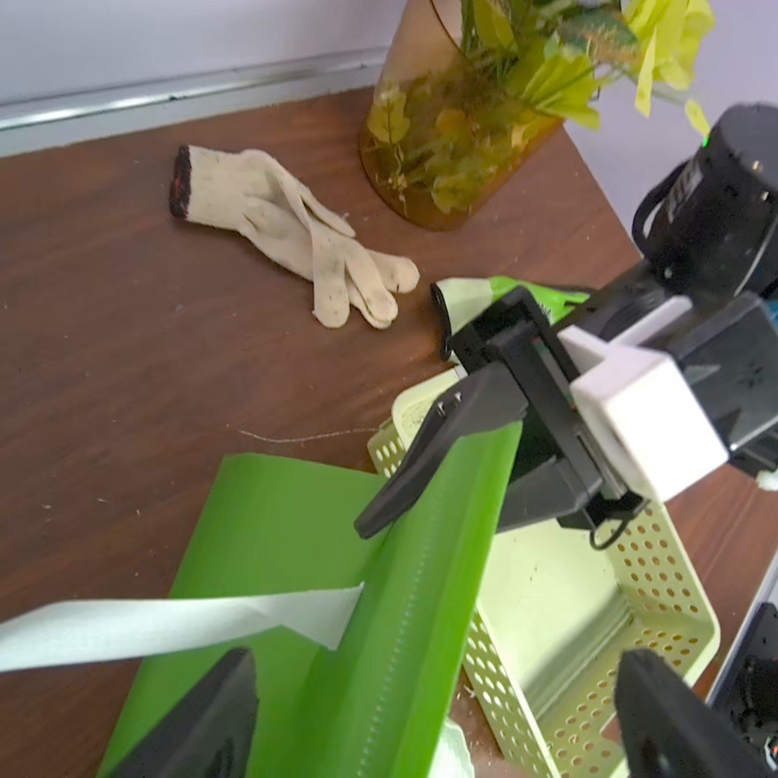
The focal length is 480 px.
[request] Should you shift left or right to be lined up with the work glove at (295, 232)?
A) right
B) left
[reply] B)
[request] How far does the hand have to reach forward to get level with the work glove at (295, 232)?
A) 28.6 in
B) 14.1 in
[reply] B)
